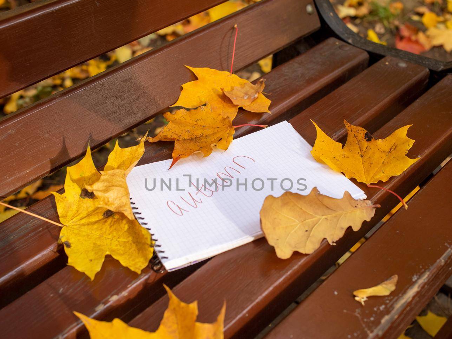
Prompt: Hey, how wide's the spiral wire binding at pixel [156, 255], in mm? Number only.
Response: 8

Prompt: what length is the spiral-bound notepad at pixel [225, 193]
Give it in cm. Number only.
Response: 20.7

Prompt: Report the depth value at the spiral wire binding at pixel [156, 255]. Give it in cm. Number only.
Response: 65.8

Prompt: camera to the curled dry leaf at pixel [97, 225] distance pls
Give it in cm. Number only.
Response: 68.2

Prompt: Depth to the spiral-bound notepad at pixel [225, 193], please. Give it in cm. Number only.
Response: 72.1

